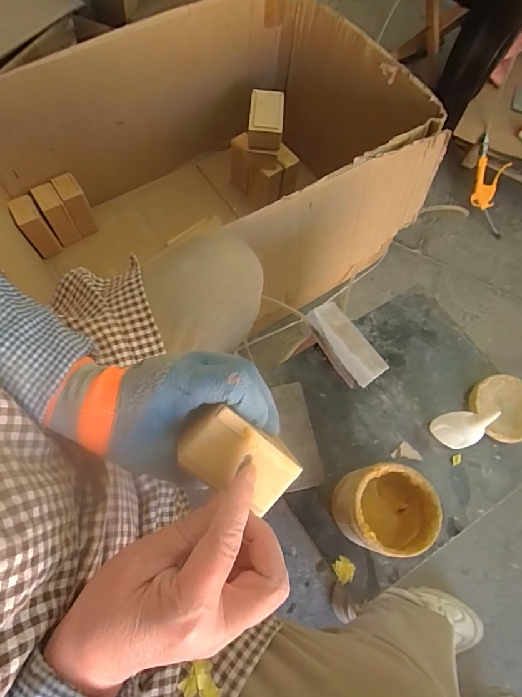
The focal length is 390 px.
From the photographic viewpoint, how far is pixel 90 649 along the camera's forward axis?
0.198 meters

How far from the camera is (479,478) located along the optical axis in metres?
0.458

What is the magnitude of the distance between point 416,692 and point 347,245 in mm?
735

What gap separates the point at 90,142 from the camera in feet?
2.917

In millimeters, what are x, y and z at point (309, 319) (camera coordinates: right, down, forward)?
(62, -36, 498)

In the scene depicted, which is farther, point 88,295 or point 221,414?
point 88,295

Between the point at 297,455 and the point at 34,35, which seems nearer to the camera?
the point at 297,455

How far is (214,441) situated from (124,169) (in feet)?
3.158

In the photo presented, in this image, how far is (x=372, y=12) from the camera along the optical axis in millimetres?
1370

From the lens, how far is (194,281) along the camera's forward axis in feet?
1.517

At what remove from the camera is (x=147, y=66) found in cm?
84.6

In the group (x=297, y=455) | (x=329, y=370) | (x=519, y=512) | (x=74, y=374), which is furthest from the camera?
(x=519, y=512)

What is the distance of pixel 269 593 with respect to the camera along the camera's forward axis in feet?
0.693

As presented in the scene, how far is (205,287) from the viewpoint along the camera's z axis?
46.1 cm

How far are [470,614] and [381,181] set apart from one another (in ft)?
2.642

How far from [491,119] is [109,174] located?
101.4 cm

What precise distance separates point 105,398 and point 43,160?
82.3cm

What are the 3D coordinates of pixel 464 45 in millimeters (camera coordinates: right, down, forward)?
(474, -702, 924)

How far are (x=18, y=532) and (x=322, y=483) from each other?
0.323 m

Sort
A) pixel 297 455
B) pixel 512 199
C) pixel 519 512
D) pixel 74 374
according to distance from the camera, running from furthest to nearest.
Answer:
pixel 512 199, pixel 519 512, pixel 297 455, pixel 74 374

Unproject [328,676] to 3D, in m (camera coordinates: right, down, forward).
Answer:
(0.057, 0.280, 0.324)

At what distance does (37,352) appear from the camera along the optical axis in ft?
0.876

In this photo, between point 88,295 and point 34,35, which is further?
point 34,35
